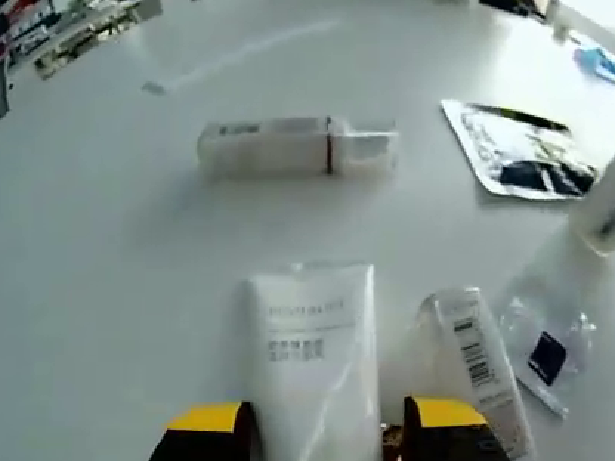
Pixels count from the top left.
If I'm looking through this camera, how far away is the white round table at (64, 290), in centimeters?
15.5 cm

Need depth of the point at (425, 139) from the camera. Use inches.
8.4 in

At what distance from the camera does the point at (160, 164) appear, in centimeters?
21.4 cm

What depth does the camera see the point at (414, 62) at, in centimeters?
30.3 cm

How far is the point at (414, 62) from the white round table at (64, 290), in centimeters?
38.5 cm

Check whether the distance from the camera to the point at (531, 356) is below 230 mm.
yep

